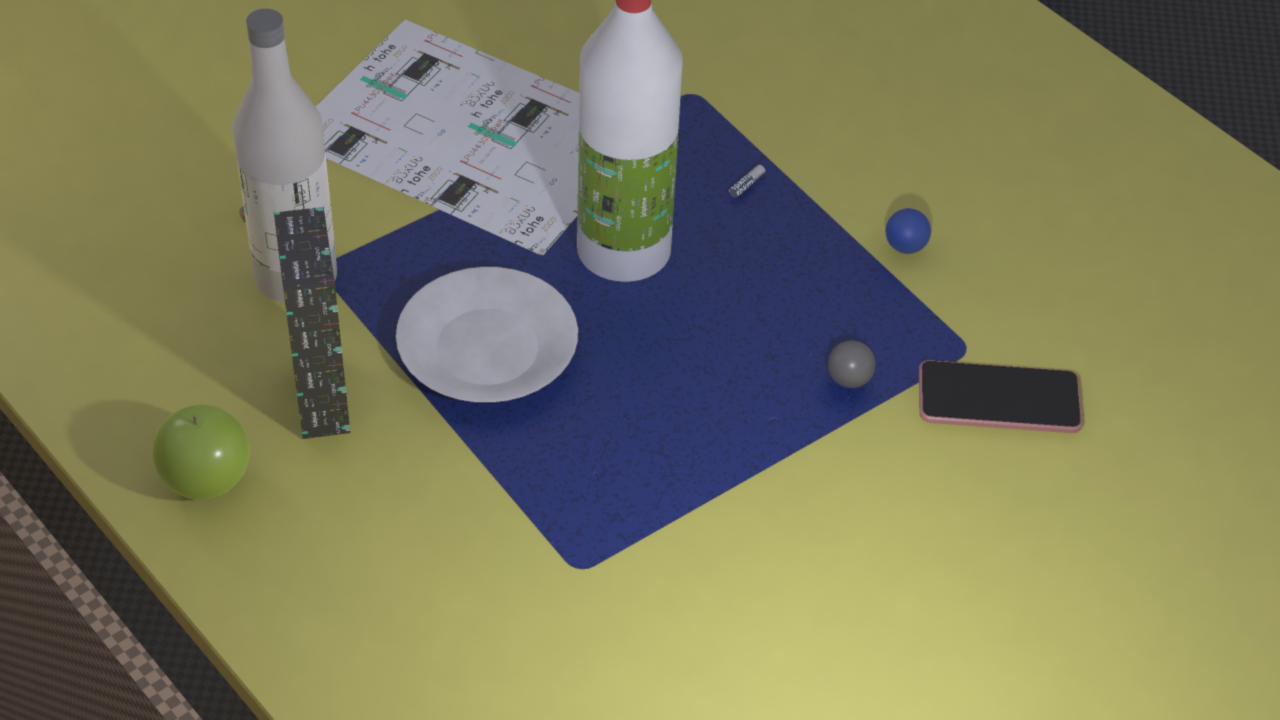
**How far away does pixel (202,580) sit from the point where this was shot? Reply in plain English.**
The camera is 1.82 meters from pixel (202,580).

**How far does the camera sit from pixel (347,663)? Reply in plain English.**
It's roughly 1.77 meters from the lens.

**What is the Euclidean distance between the plate located at (487,334) and the battery located at (747,181)? Reply in plain English.**
My estimate is 0.31 meters.

**camera to the plate located at (487,334) distance pls
Reply in plain English.**
Somewhere near 2.00 meters.

**depth from camera for pixel (467,215)
Reply in plain English.**
Around 2.10 meters.

**Next, the distance between the phone located at (1000,396) and pixel (347,663). Reply in plain English.**
Around 0.62 meters, point to point.

